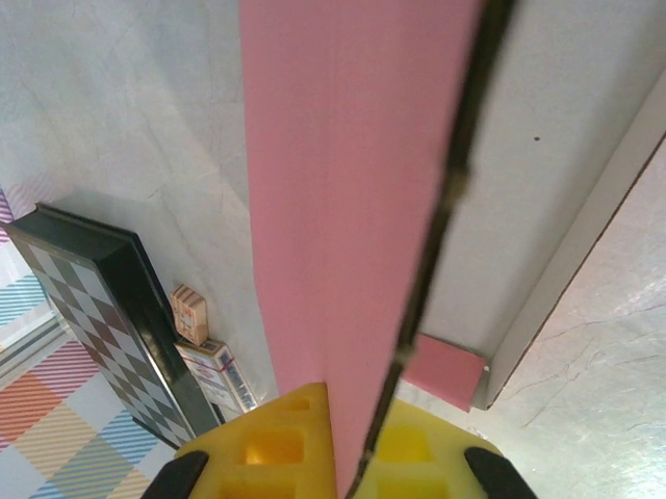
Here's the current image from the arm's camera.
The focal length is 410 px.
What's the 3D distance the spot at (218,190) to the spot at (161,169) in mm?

53mm

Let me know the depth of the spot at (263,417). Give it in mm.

74mm

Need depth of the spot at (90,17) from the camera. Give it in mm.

234mm

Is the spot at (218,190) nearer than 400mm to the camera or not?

yes

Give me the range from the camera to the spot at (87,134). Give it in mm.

308mm

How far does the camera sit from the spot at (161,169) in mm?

282mm

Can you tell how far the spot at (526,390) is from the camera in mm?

215mm

